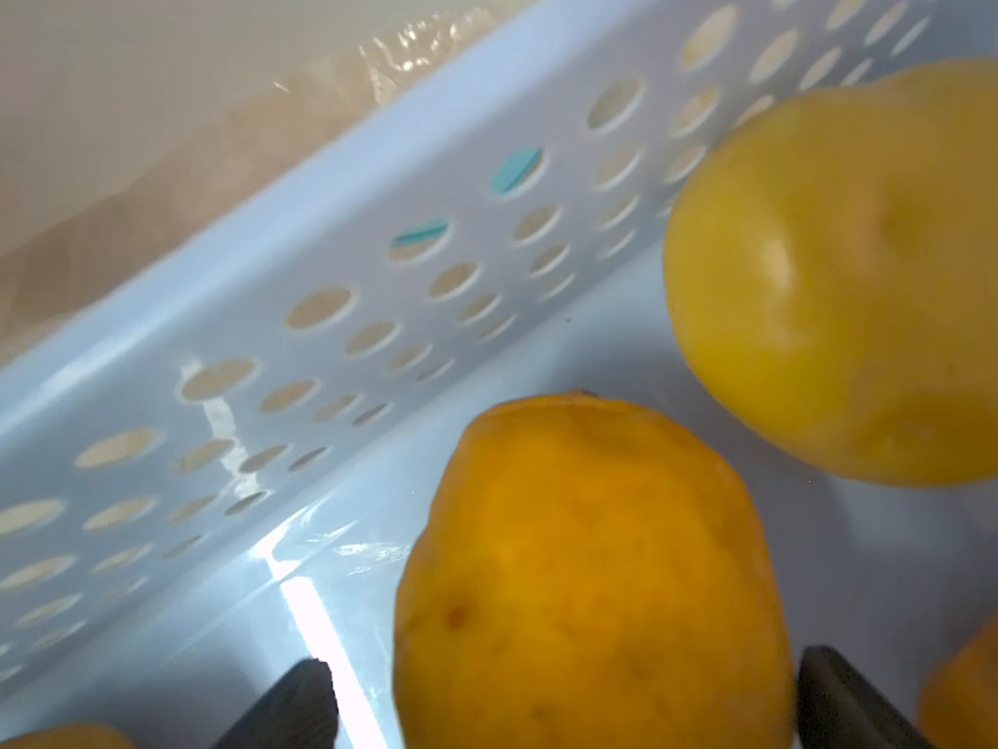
Q: Sideways move to line up with the orange potato seen at column 592, row 622, please. Answer in a sentence.
A: For the fingers to line up with the orange potato seen at column 592, row 622, the hand should shift 0.3 cm right.
